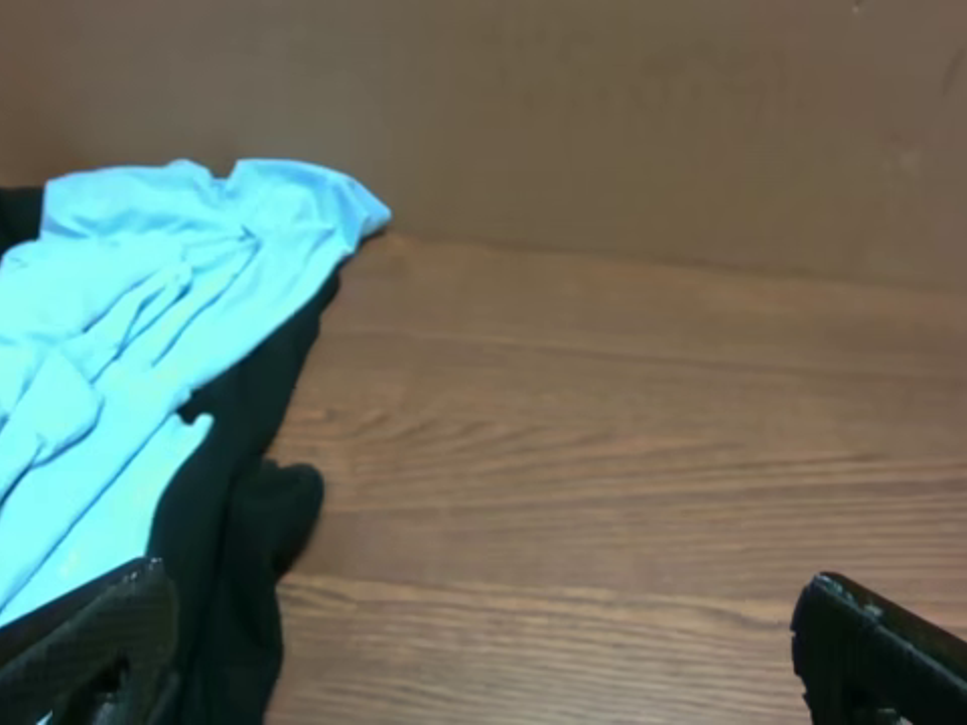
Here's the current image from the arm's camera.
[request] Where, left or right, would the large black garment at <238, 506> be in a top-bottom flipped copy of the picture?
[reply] left
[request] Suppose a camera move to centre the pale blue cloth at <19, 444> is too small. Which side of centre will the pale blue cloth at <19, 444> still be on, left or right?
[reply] left
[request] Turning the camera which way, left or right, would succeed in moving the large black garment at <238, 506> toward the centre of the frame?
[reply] left
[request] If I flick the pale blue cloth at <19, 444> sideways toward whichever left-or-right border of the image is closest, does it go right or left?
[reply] left
